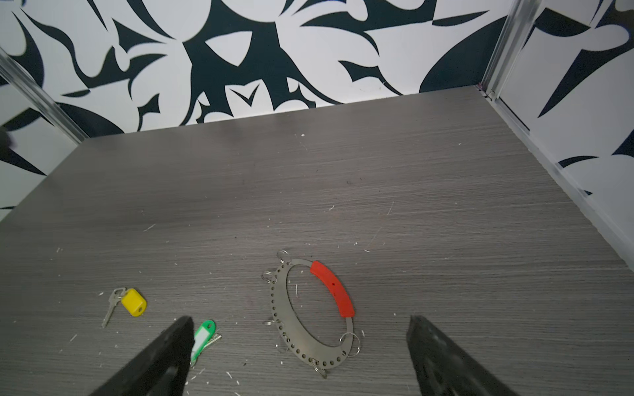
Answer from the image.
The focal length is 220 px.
Range to point [262, 103]?
A) 13.9cm
B) 61.8cm
C) 130.4cm
D) 29.3cm
B
How far is point [513, 170] from point [538, 225]?
A) 9.8cm
B) 16.7cm
C) 28.3cm
A
For my depth test, please say which of point [513, 170] and point [159, 56] is the farther object.
A) point [159, 56]
B) point [513, 170]
A
Depth reading at point [355, 133]?
A) 75.6cm
B) 48.7cm
C) 117.4cm
B
Tell me which of point [538, 225] and point [172, 144] is more distant from the lens.
A) point [172, 144]
B) point [538, 225]
A
What distance separates point [253, 70] from the camera?
A) 106.2cm
B) 56.1cm
B
How distant is point [262, 103] from point [355, 133]?
A) 18.4cm
B) 28.8cm
B
